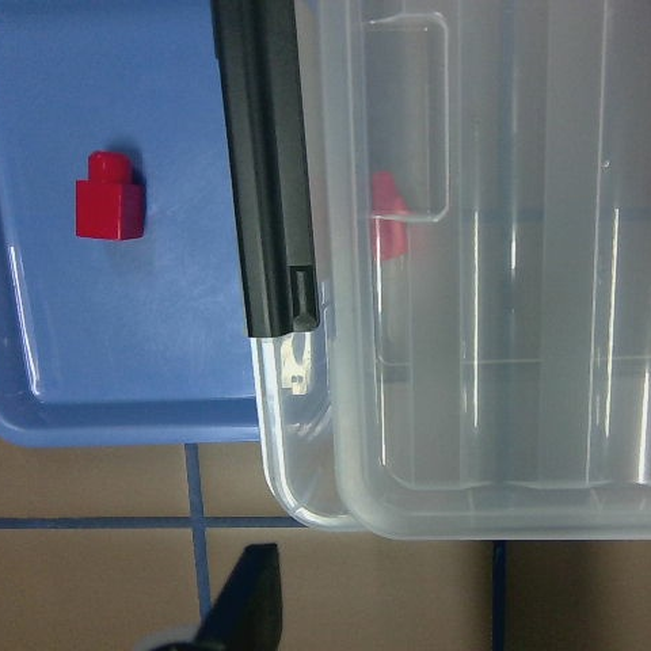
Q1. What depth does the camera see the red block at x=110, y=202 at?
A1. 420 mm

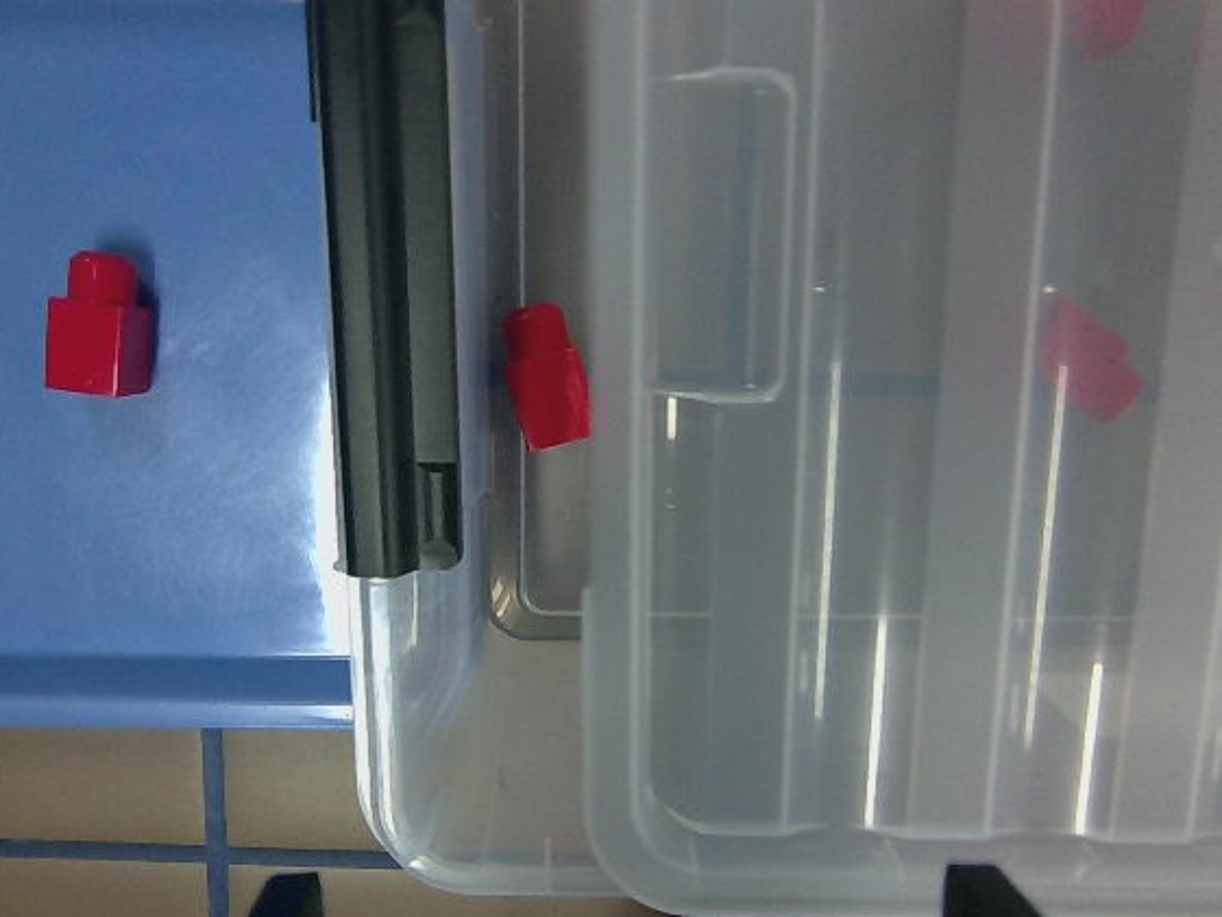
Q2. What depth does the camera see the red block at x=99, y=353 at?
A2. 416 mm

